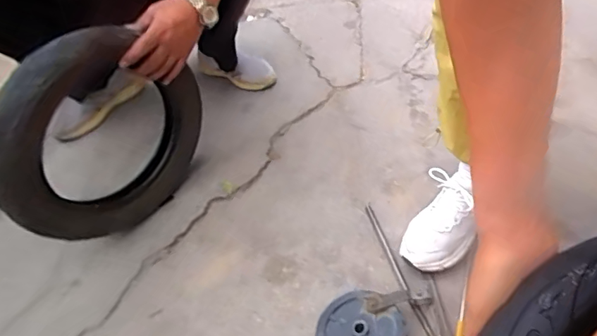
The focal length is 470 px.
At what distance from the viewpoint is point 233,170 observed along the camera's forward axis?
40.49 inches

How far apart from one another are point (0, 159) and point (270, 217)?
410 mm

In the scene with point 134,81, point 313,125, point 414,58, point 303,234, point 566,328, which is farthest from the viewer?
point 134,81

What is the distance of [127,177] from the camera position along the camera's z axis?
118.3 cm

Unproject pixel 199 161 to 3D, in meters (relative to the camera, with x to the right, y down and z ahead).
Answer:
(-0.204, -0.016, 1.064)

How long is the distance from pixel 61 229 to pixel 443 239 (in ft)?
2.003

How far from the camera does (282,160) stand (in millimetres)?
1026

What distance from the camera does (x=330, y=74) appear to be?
4.020ft

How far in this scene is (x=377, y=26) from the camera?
4.525ft

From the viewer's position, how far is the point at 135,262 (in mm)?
906

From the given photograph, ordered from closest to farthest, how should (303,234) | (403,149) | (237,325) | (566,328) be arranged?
1. (566,328)
2. (237,325)
3. (303,234)
4. (403,149)

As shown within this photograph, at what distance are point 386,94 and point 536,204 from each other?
78.5 centimetres

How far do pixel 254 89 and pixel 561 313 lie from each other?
3.327ft

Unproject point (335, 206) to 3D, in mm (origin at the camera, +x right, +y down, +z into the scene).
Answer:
(74, 71, 901)

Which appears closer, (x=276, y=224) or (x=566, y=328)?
(x=566, y=328)

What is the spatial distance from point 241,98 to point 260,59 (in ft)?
0.450

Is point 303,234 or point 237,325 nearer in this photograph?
point 237,325

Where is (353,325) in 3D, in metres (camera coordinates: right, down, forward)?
(0.083, 0.227, 0.686)

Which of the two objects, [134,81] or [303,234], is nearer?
[303,234]

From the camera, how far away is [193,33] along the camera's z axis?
851 mm

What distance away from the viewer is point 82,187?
44.70 inches

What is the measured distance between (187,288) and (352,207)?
31.0 centimetres

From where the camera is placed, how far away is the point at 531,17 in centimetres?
32.1
